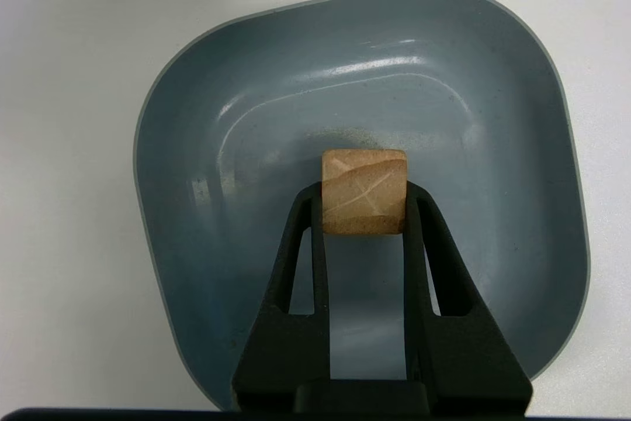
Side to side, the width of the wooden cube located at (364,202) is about 1 inch.
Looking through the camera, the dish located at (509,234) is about 5 inches away.
